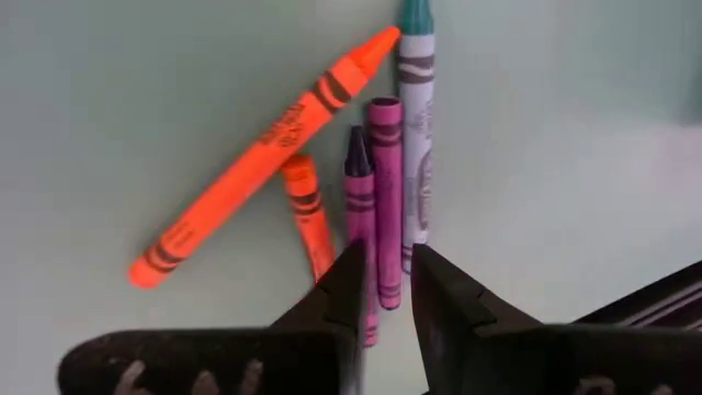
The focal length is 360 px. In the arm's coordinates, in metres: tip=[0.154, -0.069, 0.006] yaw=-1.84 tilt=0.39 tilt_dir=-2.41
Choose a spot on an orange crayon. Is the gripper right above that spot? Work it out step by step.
Orange crayon: at (264, 144)
Where the gripper would land: (378, 240)
Error right in the image ≈ -0.032 m
Error up in the image ≈ 0.037 m
Image right, in the arm's axes = (cos(yaw), sin(yaw)) = (cos(-1.84), sin(-1.84)) = (-0.266, -0.964)
Image up, in the arm's axes = (-sin(yaw), cos(yaw)) = (0.964, -0.266)
Move = error right · image right + error up · image up = -0.032 · (-0.266, -0.964) + 0.037 · (0.964, -0.266) = (0.044, 0.021) m
Goal = tip + move = (0.154, -0.069) + (0.044, 0.021) = (0.198, -0.048) m
Length of the move = √(0.044² + 0.021²) = 0.049 m
Lined up (within 0.02 m)? 0.049 ≥ 0.02, so no
